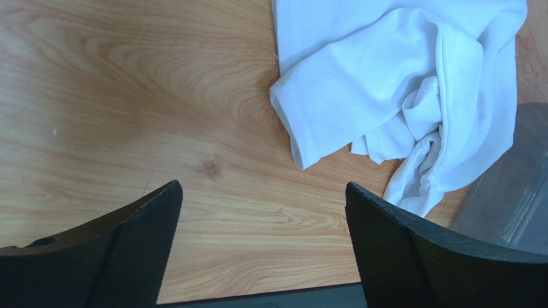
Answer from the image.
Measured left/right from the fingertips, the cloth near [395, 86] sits 116mm right.
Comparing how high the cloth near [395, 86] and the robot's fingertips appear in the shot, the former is higher.
